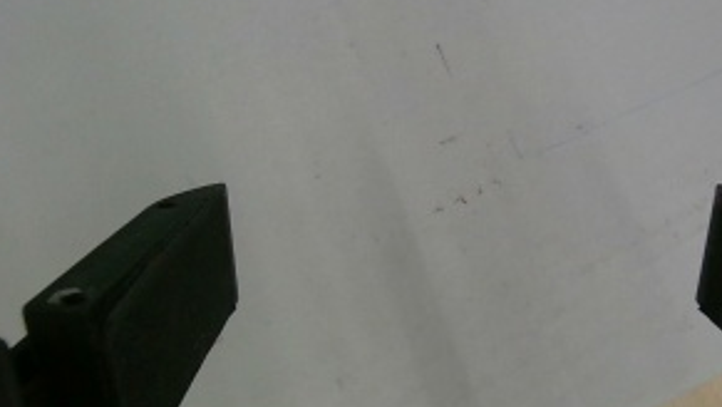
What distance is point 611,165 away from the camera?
0.775 ft

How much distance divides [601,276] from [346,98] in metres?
0.139

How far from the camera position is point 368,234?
0.234m

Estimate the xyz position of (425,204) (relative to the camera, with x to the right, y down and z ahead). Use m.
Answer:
(0.029, 0.000, 0.236)

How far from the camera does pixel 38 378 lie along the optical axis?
0.214 feet

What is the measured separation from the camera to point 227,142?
0.790 ft

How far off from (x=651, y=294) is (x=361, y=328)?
128 millimetres

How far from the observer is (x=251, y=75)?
245 millimetres

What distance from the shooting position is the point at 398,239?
0.234 meters

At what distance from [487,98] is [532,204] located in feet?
0.173

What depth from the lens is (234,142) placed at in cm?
24.1

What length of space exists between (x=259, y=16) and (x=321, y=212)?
95 millimetres

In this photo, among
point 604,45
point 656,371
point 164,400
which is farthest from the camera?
point 604,45

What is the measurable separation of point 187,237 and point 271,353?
158mm

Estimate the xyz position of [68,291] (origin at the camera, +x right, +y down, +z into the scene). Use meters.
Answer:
(-0.033, 0.010, 0.066)

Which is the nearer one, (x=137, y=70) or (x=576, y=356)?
(x=576, y=356)

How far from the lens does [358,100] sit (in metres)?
0.242

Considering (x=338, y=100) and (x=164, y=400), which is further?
(x=338, y=100)

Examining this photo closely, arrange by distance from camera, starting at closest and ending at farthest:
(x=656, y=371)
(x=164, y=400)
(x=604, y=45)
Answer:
1. (x=164, y=400)
2. (x=656, y=371)
3. (x=604, y=45)

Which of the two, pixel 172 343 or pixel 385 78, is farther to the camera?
pixel 385 78

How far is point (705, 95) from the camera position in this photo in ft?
0.788

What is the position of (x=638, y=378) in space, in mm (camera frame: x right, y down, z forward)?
(120, 75, 223)

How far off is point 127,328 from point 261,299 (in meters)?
0.166
